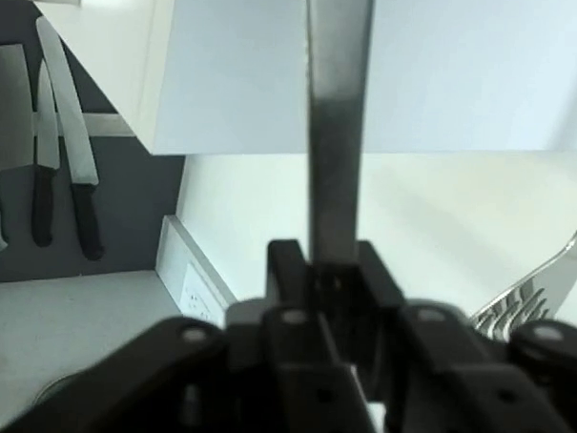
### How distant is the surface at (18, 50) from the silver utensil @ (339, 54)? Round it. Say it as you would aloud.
eighty-three centimetres

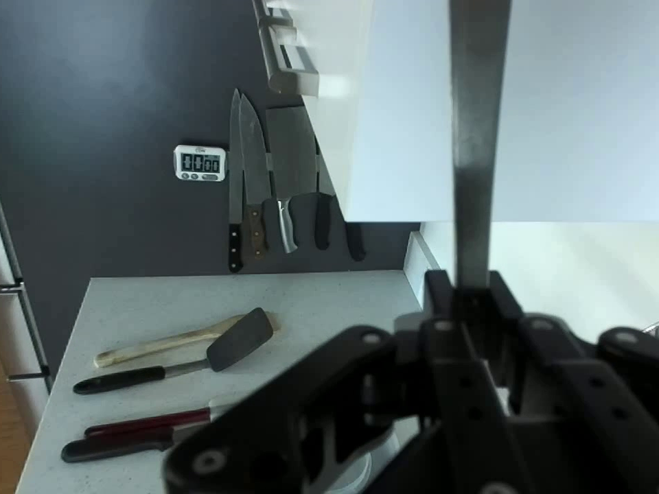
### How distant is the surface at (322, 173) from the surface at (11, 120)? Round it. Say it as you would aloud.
fifty-two centimetres

